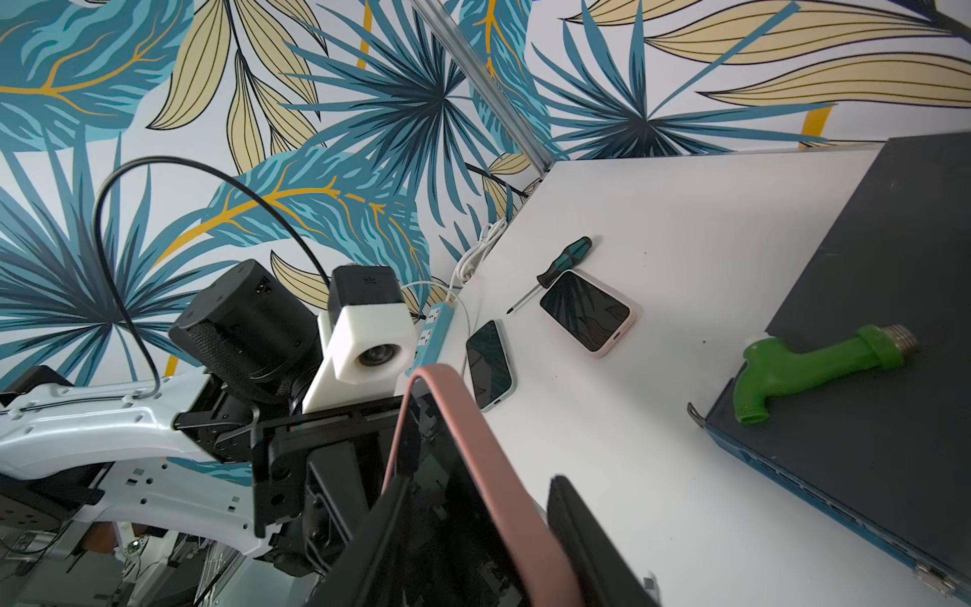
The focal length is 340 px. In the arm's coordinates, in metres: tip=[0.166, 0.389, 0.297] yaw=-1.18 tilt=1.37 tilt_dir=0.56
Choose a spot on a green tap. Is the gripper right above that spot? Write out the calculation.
Green tap: at (810, 367)
Spot straight below the gripper: below the image
Offset right in the image ≈ 0.120 m
Offset up in the image ≈ 0.112 m
Image right, in the arm's axes = (cos(yaw), sin(yaw)) = (cos(-1.18), sin(-1.18)) = (0.381, -0.925)
Image up, in the arm's axes = (-sin(yaw), cos(yaw)) = (0.925, 0.381)
Move = offset right · image right + offset up · image up = 0.120 · (0.381, -0.925) + 0.112 · (0.925, 0.381) = (0.149, -0.068) m
Goal = tip + move = (0.166, 0.389) + (0.149, -0.068) = (0.315, 0.321) m
Length of the move = √(0.149² + (-0.068)²) = 0.164 m
Lined up (within 0.02 m)? 0.164 ≥ 0.02, so no
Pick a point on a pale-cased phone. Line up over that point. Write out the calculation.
Pale-cased phone: at (587, 312)
Spot straight below the gripper: below the image
Offset right in the image ≈ -0.029 m
Offset up in the image ≈ 0.305 m
Image right, in the arm's axes = (cos(yaw), sin(yaw)) = (cos(-1.18), sin(-1.18)) = (0.381, -0.925)
Image up, in the arm's axes = (-sin(yaw), cos(yaw)) = (0.925, 0.381)
Move = offset right · image right + offset up · image up = -0.029 · (0.381, -0.925) + 0.305 · (0.925, 0.381) = (0.271, 0.143) m
Goal = tip + move = (0.166, 0.389) + (0.271, 0.143) = (0.437, 0.532) m
Length of the move = √(0.271² + 0.143²) = 0.306 m
Already lined up (within 0.02 m)? 0.306 ≥ 0.02, so no
